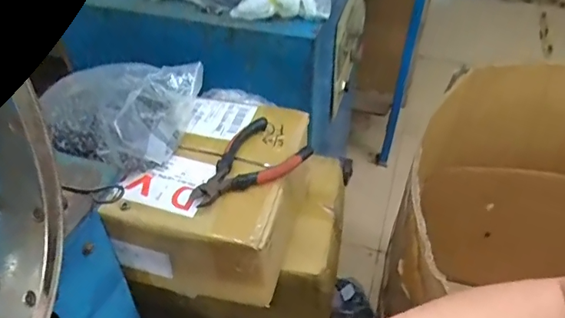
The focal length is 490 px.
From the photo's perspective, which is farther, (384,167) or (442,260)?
(384,167)

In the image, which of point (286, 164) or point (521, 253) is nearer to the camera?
point (286, 164)

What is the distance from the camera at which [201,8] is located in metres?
0.716

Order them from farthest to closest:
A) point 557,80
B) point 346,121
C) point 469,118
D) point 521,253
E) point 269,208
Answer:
1. point 346,121
2. point 521,253
3. point 469,118
4. point 557,80
5. point 269,208

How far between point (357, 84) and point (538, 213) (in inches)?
23.04

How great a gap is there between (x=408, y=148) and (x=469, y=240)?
1.528 feet

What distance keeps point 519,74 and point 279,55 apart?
0.424m

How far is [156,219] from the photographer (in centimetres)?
52.4

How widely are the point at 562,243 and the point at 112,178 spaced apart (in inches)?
39.45

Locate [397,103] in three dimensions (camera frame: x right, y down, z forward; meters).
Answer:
(0.301, -0.146, 1.281)

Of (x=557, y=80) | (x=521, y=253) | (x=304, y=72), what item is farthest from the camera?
(x=521, y=253)

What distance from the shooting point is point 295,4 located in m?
0.674

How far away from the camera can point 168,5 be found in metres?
0.730

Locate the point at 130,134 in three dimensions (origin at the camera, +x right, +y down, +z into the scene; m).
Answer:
(-0.162, -0.027, 0.522)

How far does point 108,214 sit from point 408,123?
120.4 centimetres

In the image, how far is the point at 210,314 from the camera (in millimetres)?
748

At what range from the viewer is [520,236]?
1092mm

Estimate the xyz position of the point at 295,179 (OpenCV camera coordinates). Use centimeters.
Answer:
(2.1, 3.1, 75.1)

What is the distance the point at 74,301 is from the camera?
470 millimetres

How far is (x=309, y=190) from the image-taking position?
0.739 meters

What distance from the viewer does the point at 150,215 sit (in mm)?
527

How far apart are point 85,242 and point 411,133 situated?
49.83 inches

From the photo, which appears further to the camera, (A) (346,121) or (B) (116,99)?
(A) (346,121)
